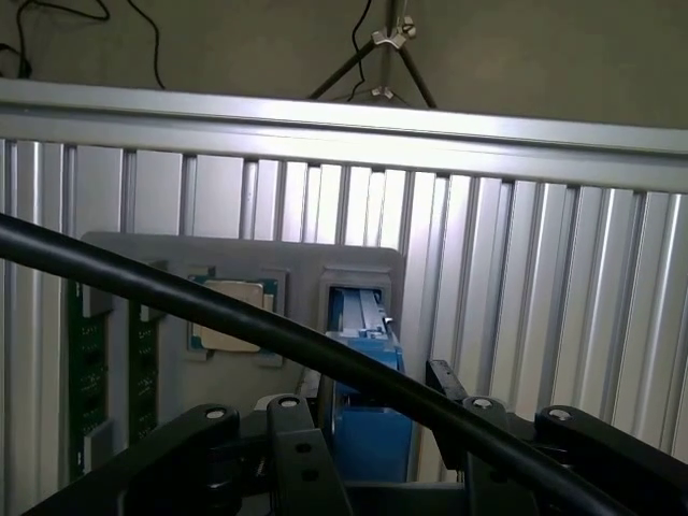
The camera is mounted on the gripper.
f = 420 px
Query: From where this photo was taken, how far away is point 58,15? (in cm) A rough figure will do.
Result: 109 cm
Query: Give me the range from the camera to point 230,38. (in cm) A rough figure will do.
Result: 108 cm
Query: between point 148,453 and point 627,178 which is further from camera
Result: Point 627,178
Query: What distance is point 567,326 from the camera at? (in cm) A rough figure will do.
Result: 26 cm
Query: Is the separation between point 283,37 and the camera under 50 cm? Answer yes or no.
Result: No
